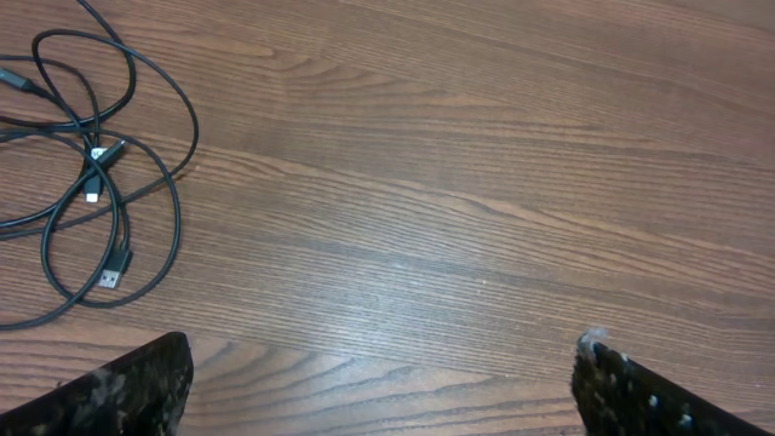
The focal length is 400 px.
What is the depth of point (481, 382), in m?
0.326
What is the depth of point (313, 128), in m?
0.377
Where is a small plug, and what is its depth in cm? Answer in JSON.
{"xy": [119, 259], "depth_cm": 29.9}
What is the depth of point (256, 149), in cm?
35.8
